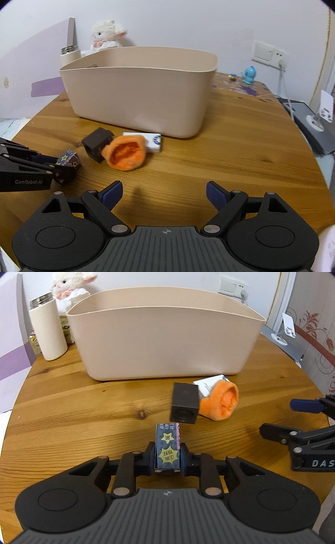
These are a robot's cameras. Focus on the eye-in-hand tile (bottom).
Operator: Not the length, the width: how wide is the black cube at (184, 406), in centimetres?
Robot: 3.1 centimetres.
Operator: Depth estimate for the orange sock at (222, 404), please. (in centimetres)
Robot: 19.4 centimetres.
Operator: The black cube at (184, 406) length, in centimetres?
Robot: 4.9 centimetres.
